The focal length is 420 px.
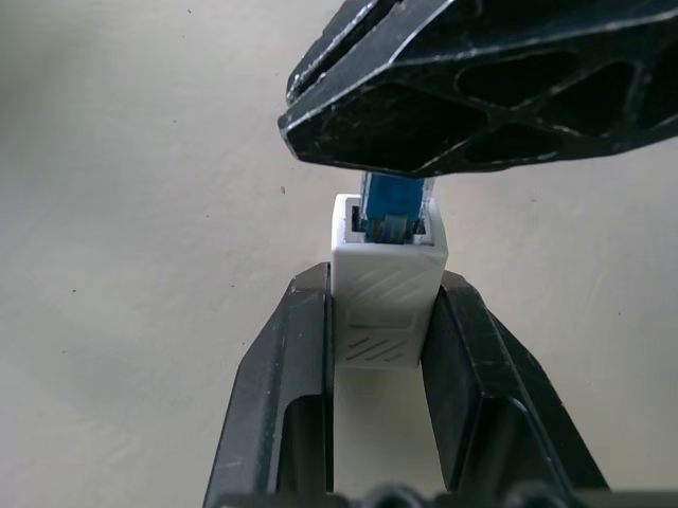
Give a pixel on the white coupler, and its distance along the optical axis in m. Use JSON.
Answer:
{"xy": [385, 291], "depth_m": 0.077}

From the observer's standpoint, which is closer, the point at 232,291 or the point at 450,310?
the point at 450,310

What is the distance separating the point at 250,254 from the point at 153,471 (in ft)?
0.189

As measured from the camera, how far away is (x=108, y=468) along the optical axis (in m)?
0.094

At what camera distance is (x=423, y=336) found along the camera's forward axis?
84 millimetres

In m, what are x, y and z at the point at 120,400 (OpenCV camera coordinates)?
(-0.053, 0.035, 0.100)

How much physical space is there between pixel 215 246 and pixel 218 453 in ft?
0.230

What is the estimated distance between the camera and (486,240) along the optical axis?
0.409 feet

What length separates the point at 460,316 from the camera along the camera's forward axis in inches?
2.89

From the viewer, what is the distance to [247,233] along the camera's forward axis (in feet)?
0.390

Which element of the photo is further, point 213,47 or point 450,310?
point 213,47

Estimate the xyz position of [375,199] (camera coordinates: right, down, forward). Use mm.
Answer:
(6, -9, 70)

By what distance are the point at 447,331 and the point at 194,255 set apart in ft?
0.241

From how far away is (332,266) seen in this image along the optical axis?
7.6 cm

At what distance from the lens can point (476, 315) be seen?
0.242 feet

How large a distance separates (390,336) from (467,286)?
0.018m

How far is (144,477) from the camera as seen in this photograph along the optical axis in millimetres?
95

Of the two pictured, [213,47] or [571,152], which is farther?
[213,47]
